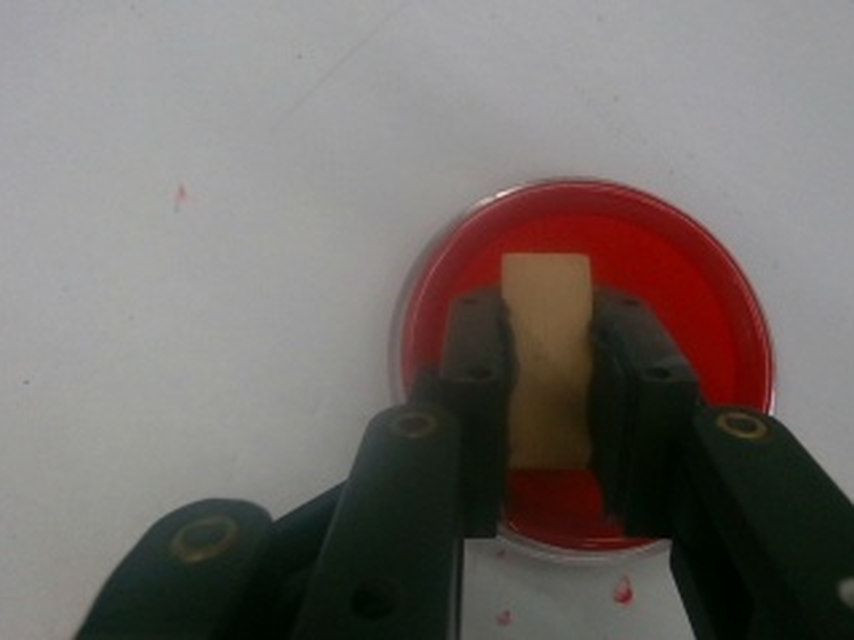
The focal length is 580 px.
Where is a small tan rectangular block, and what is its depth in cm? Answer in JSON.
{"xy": [545, 278], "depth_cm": 9.5}
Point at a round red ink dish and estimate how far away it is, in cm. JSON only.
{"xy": [660, 260], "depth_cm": 12.4}
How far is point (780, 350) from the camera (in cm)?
13.6
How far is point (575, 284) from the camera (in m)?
0.095
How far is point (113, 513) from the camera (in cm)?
11.4
